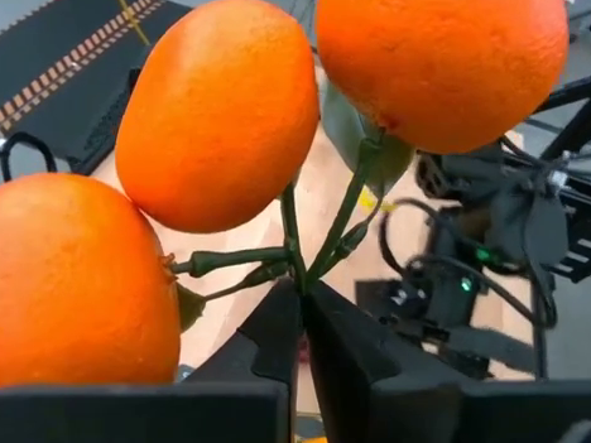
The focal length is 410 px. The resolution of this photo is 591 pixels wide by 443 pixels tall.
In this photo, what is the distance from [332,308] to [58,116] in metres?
2.128

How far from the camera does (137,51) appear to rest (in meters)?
2.240

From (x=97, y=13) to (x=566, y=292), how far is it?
285.6 cm

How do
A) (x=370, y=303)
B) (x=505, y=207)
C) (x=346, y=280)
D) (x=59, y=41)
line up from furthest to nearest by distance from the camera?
1. (x=59, y=41)
2. (x=346, y=280)
3. (x=370, y=303)
4. (x=505, y=207)

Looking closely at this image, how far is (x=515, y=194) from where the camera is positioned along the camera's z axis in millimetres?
329

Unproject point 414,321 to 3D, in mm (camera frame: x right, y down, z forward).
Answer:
(104, 88, 366)

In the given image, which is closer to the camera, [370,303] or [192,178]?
[192,178]

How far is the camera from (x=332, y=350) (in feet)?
0.258

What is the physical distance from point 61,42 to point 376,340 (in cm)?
266.5

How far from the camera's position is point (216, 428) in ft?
0.116

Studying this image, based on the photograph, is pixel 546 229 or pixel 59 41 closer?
pixel 546 229

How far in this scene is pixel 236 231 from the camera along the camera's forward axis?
0.631 m

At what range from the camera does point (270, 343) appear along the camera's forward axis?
6.7 cm

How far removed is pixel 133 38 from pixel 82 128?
79.5 centimetres

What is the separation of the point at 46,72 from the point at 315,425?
222.5 cm

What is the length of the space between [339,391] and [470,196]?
32.6cm

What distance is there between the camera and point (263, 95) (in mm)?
84

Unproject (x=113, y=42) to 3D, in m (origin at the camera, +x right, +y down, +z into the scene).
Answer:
(-1.034, -1.014, 2.247)

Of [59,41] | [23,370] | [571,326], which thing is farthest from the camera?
[59,41]

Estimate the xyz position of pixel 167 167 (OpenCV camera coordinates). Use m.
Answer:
(-0.027, -0.011, 0.084)

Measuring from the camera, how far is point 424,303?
1.191 feet

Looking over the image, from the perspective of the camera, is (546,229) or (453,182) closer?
(546,229)

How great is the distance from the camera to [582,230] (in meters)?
0.826
